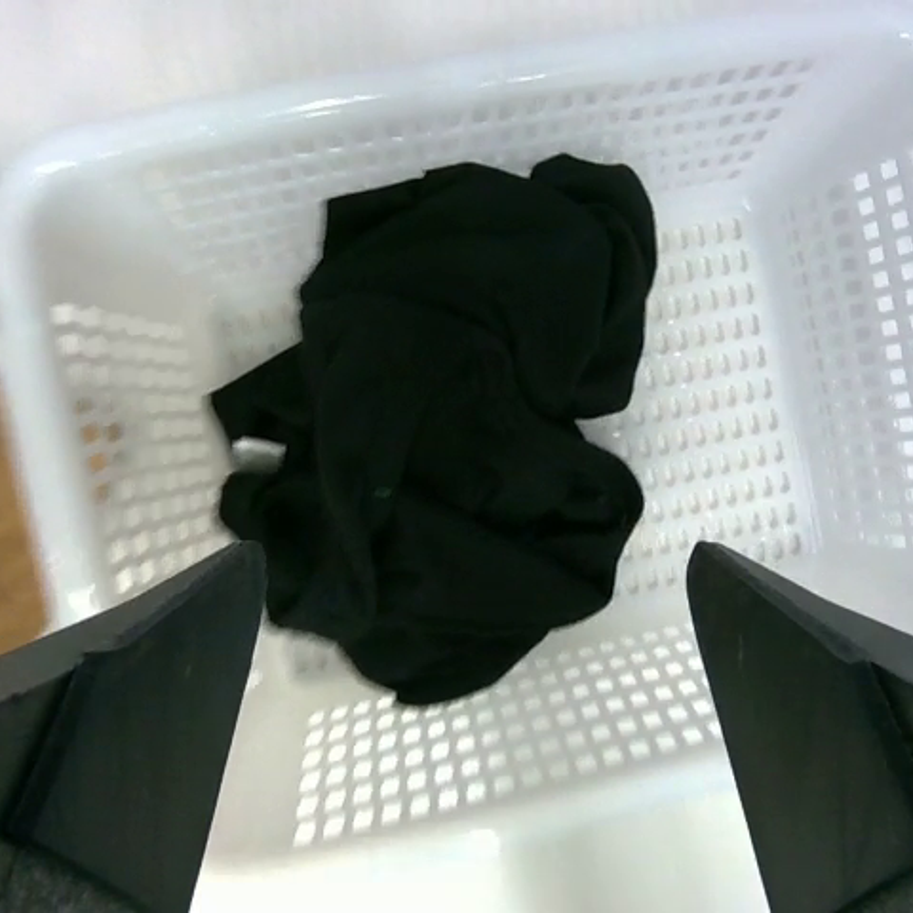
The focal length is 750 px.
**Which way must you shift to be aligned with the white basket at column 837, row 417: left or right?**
right

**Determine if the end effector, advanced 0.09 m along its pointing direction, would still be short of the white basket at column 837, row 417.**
yes

